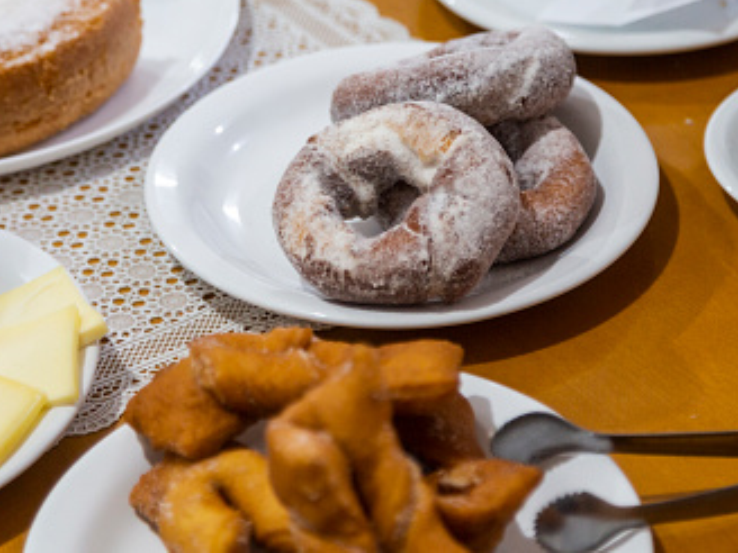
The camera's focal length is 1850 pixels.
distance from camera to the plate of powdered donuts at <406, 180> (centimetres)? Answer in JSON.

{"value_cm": 68.9}

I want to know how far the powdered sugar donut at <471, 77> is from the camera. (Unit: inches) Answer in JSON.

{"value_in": 27.9}

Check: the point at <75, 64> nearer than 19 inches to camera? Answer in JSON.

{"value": false}

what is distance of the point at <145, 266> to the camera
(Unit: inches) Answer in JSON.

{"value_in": 28.2}

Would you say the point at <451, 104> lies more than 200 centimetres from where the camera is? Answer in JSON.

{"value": false}

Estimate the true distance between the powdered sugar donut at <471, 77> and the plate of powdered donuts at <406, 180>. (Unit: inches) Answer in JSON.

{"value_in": 2.0}

